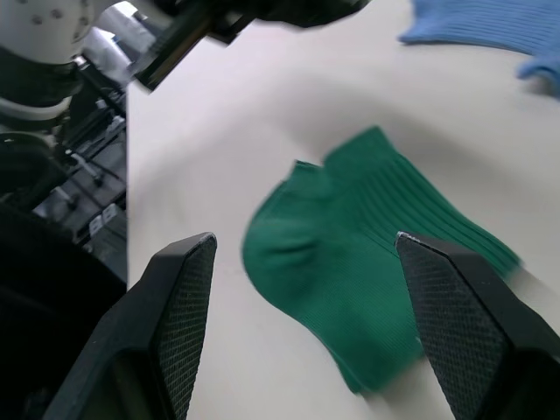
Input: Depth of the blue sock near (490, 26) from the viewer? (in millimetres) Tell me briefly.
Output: Estimated at 231 mm.
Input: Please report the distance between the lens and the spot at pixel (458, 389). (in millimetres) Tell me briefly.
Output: Depth: 71 mm.
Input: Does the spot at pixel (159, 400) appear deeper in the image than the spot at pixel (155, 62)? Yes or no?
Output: No
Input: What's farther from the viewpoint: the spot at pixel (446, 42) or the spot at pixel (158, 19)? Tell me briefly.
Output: The spot at pixel (446, 42) is more distant.
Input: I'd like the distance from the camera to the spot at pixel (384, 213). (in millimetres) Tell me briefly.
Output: 181 mm.
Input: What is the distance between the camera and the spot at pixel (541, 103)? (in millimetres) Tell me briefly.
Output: I'd estimate 184 mm.
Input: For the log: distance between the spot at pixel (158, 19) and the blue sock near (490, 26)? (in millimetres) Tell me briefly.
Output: That's roughly 219 mm.
